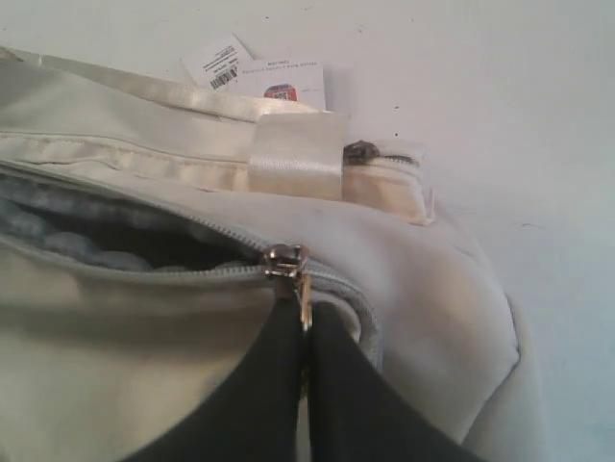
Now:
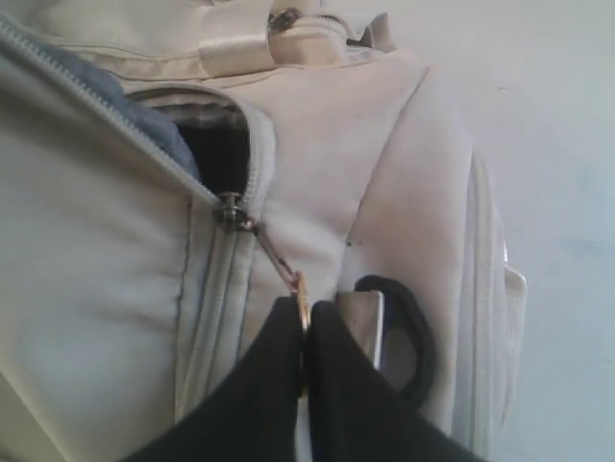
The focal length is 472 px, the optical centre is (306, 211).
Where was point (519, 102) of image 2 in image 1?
[559, 246]
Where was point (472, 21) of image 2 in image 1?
[506, 141]
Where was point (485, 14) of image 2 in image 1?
[522, 134]
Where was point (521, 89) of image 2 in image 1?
[561, 229]
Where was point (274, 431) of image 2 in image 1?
on the gripper
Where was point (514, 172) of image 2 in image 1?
[550, 336]
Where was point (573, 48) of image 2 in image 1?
out of view
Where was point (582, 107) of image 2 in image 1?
out of view
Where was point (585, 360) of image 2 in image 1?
out of view
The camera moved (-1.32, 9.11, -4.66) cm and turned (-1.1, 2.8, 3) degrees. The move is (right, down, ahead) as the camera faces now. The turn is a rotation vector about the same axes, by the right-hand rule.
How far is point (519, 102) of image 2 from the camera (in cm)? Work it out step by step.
Same point in image 1: (559, 246)
Lens distortion: small
Without the rotation = (559, 246) rotated by (1.1, -2.8, -3) degrees = (531, 224)
Shift in y = 224 - 102 = 122 px
Pixels from centre = 224 - 211 = 13 px
Depth = (focal length * move down - pixels from centre * move ahead) / shift = (472 * 9.11 - 13 * (-4.66)) / 122 = (4299.92 - (-60.58)) / 122 = 4360.5 / 122 = 35.7 cm
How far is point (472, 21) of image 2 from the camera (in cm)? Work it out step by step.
Same point in image 1: (506, 141)
Lens distortion: small
Without the rotation = (506, 141) rotated by (1.1, -2.8, -3) degrees = (476, 124)
Shift in y = 124 - 21 = 103 px
Pixels from centre = 124 - 211 = -87 px
Depth = (focal length * move down - pixels from centre * move ahead) / shift = (472 * 9.11 - (-87) * (-4.66)) / 103 = (4299.92 - 405.42) / 103 = 3894.5 / 103 = 37.8 cm
